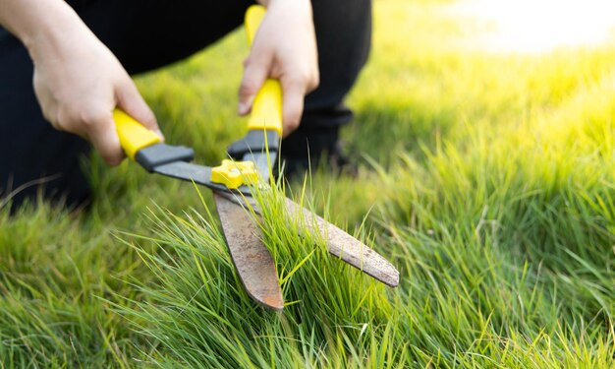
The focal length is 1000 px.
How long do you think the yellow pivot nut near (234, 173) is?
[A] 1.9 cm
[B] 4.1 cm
[B]
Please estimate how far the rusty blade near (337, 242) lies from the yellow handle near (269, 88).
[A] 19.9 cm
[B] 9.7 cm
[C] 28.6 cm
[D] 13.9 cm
[C]
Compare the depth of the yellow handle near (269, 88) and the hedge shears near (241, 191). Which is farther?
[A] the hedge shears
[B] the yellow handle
[B]
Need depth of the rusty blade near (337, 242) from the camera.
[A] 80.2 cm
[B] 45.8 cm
[A]
